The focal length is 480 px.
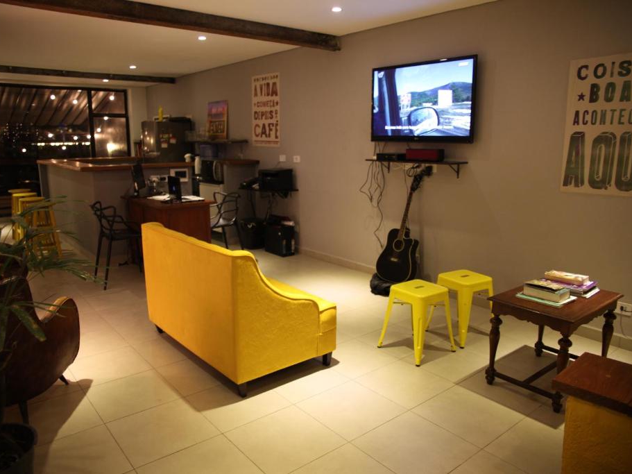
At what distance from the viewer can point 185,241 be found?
311 centimetres

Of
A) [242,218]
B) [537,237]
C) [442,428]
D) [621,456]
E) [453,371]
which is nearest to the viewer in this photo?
[621,456]

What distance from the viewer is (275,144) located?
6881mm

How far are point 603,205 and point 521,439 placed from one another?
2.04 meters

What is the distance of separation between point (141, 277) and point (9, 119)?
20.6 ft

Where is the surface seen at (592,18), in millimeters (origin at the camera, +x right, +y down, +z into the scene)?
(2051, -1620, 3561)

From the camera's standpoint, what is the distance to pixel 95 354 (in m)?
3.55

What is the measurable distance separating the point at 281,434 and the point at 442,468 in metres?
0.84

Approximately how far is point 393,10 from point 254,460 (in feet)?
13.0

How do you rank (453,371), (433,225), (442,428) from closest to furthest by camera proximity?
(442,428), (453,371), (433,225)

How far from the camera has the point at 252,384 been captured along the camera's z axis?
310 cm

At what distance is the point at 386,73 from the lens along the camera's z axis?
16.4 feet

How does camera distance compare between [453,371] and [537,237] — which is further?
[537,237]

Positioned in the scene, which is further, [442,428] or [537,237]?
[537,237]

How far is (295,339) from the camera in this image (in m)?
3.08

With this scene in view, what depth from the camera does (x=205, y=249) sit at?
2.88 meters

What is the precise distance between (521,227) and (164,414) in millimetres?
3201

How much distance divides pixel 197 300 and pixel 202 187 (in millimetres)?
4902

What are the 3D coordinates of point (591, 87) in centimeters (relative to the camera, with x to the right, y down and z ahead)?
(208, -113, 363)

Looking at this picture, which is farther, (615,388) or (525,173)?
(525,173)

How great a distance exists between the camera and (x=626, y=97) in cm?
347

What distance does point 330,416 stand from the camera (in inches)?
109

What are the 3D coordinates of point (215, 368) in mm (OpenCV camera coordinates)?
(-684, 895, 3238)
